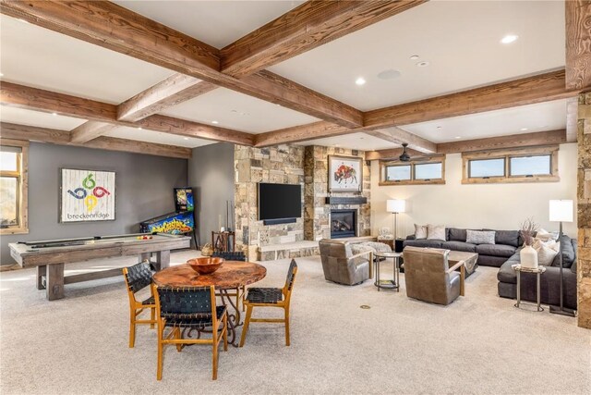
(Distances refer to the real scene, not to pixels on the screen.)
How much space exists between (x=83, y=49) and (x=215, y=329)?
9.74ft

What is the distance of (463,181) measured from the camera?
325 inches

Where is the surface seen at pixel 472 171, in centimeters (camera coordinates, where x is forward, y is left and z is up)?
(824, -464, 68)

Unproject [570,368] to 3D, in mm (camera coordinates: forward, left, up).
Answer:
(2742, -2399, -1492)

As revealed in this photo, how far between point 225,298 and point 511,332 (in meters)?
3.64

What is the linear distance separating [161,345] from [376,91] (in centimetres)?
389

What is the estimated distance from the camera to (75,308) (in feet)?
13.8

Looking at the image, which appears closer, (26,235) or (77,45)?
(77,45)

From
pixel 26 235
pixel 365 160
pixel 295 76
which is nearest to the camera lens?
pixel 295 76

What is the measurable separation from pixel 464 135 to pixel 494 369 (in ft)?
19.2

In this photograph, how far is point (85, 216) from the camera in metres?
7.55

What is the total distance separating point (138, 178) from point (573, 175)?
408 inches

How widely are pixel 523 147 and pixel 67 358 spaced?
29.6ft

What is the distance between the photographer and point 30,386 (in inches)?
97.7

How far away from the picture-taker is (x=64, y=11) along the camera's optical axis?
219 centimetres

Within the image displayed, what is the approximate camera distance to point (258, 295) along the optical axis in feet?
11.0

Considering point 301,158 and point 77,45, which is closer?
point 77,45

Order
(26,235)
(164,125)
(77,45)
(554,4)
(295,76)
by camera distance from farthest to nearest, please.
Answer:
(26,235) → (164,125) → (295,76) → (77,45) → (554,4)

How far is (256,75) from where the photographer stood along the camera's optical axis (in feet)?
11.7

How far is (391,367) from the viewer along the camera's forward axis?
2742mm

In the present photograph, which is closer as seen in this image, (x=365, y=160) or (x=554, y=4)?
(x=554, y=4)

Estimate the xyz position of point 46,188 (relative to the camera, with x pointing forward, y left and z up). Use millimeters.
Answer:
(7047, 5584, 207)

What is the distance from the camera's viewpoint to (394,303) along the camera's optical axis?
14.5 ft
